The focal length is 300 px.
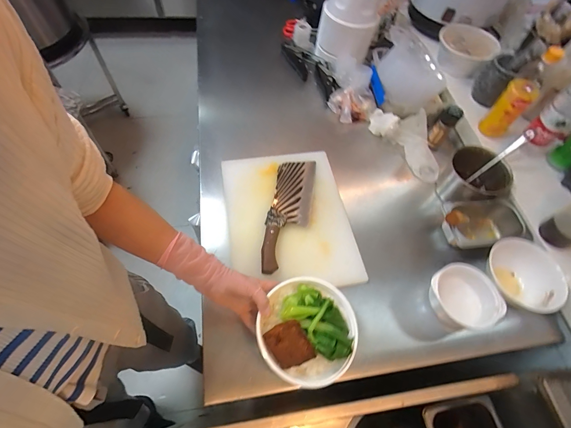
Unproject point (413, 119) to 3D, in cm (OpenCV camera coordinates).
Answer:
(35.9, -26.6, 84.9)

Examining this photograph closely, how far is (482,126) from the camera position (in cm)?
81.8

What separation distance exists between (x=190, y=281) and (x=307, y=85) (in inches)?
29.79

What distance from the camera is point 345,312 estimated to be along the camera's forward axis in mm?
526

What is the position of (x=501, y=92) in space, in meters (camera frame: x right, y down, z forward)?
(0.554, -0.310, 0.776)

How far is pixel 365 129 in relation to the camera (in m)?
0.875

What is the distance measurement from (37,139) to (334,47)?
3.097ft

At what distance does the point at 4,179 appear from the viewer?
0.203 metres

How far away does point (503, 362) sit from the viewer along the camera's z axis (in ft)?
2.496

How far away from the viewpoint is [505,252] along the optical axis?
0.655 meters

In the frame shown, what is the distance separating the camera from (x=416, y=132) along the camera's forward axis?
0.854m

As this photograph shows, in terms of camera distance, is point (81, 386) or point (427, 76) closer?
point (81, 386)

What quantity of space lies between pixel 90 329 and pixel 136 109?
2.037 m

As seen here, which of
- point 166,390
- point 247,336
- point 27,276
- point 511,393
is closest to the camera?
point 27,276

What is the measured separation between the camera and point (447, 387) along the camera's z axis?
590 millimetres

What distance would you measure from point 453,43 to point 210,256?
97.9 centimetres

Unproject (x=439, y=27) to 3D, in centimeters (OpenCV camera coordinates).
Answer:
(50.8, -61.7, 100.3)

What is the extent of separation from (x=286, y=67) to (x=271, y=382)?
3.095ft

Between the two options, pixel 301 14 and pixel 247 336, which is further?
pixel 301 14

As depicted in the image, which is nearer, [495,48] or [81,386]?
[81,386]

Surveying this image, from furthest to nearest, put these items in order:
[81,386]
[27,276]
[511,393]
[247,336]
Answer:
[511,393] > [247,336] > [81,386] > [27,276]

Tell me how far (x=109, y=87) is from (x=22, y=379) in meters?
1.999

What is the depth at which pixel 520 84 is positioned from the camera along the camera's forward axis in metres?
0.736
